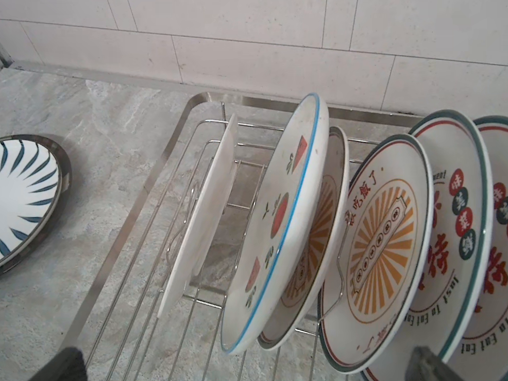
Q: Along the direction of approach, how far does the orange-sunburst plate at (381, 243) lie ahead of the tips? Tell me briefly.
A: Still 16.2 centimetres.
Q: Lateral shift needed to align the end effector with the orange-sunburst plate? Tell me briefly.
A: Roughly 12.0 centimetres to the right for the orange-sunburst plate.
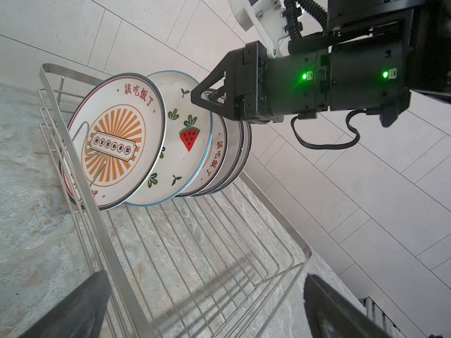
Q: Along the direction of approach, how far does the plates at (221, 156) lie ahead of the tips? Tell me briefly.
A: Still 26.5 centimetres.
Q: Lateral shift needed to align the end effector with the plates at (221, 156)? Tell me briefly.
A: Roughly 3.1 centimetres to the right for the plates at (221, 156).
